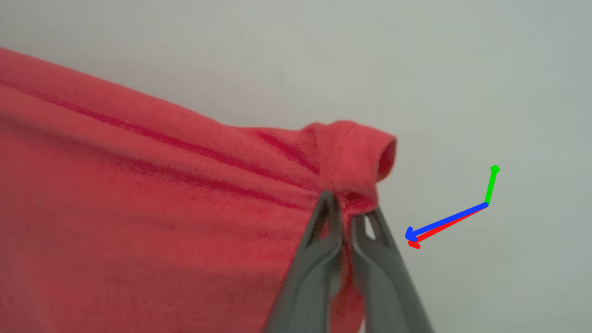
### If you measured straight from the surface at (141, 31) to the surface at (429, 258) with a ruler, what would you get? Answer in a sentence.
As the crow flies, the surface at (141, 31) to the surface at (429, 258) is 27.7 cm.

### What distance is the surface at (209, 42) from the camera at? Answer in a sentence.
Measured from the camera, the surface at (209, 42) is 23.3 cm away.

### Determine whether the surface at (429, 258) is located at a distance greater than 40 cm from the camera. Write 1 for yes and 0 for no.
0

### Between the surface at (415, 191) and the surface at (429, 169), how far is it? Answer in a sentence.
The segment joining the surface at (429, 169) and the surface at (415, 191) has a length of 2.1 cm.

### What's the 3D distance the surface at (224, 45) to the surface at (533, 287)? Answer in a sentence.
Going straight from the surface at (224, 45) to the surface at (533, 287) covers 31.3 cm.

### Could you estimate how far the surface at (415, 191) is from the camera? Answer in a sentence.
The surface at (415, 191) sits 24.6 cm from the camera.

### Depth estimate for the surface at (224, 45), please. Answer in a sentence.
The surface at (224, 45) sits 23.1 cm from the camera.

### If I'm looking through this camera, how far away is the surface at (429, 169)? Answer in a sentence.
In camera coordinates, the surface at (429, 169) has a depth of 23.4 cm.

